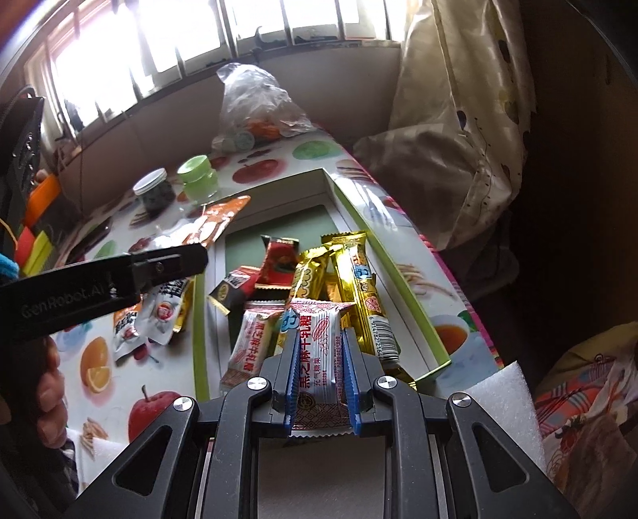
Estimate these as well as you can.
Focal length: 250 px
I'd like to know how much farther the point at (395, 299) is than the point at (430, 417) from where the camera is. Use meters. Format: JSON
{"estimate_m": 0.116}
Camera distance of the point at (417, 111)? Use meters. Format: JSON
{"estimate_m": 0.509}
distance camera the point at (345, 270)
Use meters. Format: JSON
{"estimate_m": 0.166}
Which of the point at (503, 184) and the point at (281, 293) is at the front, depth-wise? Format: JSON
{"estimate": "point at (281, 293)"}
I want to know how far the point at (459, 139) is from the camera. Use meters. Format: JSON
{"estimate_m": 0.425}
